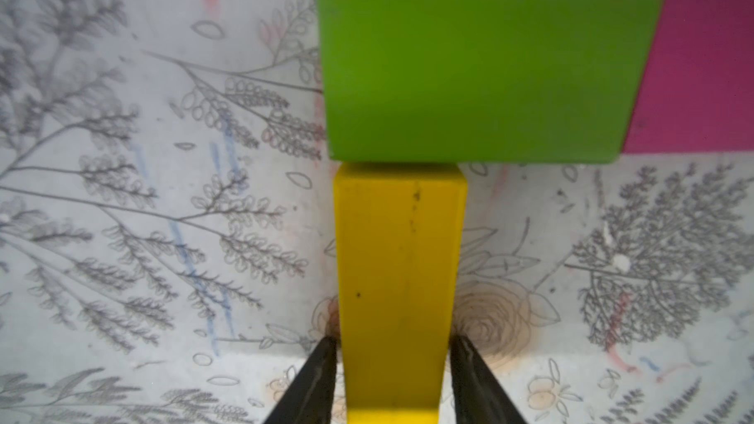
Gripper tips nearest to the pink block at (716, 95) or the long yellow wooden block at (399, 206)?
long yellow wooden block
Hey, is the green block at (465, 73) within 100mm of your fingertips right now?
yes
